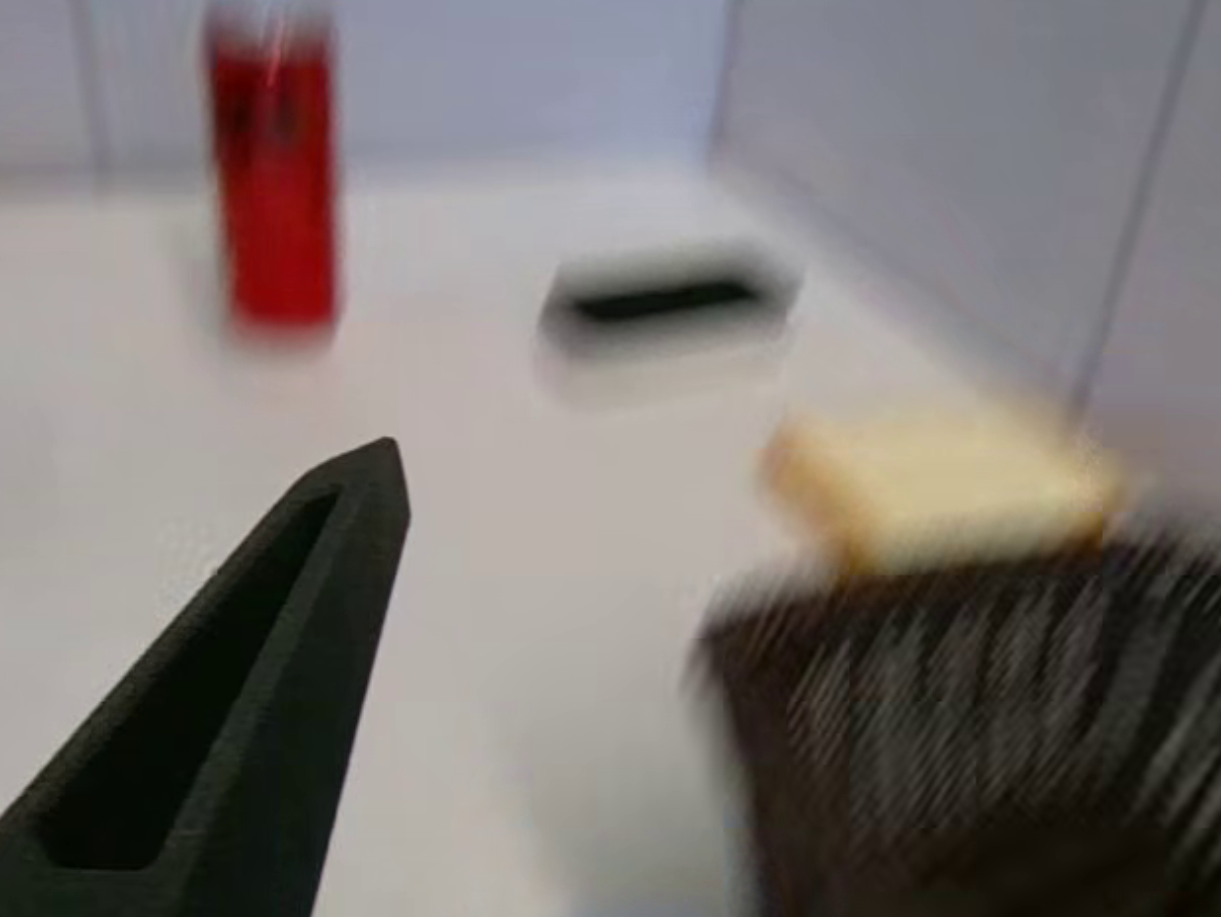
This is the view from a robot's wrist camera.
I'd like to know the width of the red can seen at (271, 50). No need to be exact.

approximately 0.06 m

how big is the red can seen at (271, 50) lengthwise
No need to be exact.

approximately 0.15 m

